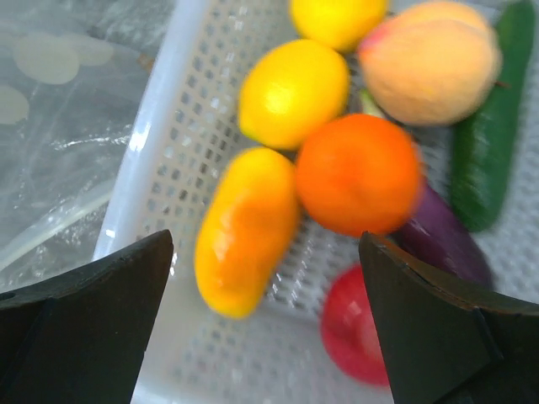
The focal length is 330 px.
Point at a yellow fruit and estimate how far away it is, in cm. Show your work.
Location: (335, 23)
Opposite edges: (296, 26), (374, 26)
Size in pixels = 374 - 296 = 78 px
Physical size ≈ 5.4 cm
Distance = focal length * physical size / size in pixels = 330 * 5.4 / 78 = 22.8 cm
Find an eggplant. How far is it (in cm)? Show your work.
Location: (434, 237)
Opposite edges: (413, 216), (490, 268)
Size in pixels = sqrt((490 - 413)^2 + (268 - 216)^2) = 93 px
Physical size ≈ 6.0 cm
Distance = focal length * physical size / size in pixels = 330 * 6.0 / 93 = 21.3 cm
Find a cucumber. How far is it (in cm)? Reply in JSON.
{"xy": [485, 136], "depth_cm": 21.4}
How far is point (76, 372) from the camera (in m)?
0.081
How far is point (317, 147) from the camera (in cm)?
20.1
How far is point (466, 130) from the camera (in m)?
0.223
